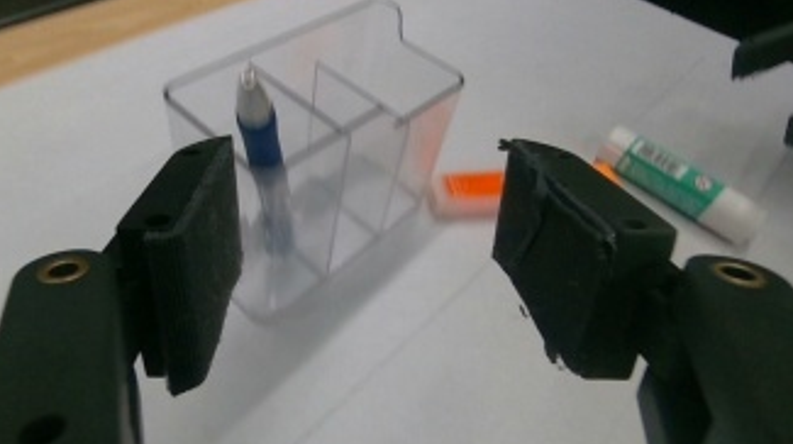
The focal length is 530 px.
Prompt: How about the green-and-white tube, does it exceed 4.2 cm across? Return a boolean.
Response: False

Prompt: Give me the direct distance from the blue pen at (257,115) to the green-and-white tube at (645,162). I need it in centimetres. Reply in plain English.
Response: The distance is about 27.8 cm.

Prompt: From the camera, how far is the blue pen? I need it in centimetres. Reply in plain English.
Response: The camera is 15.5 cm from the blue pen.

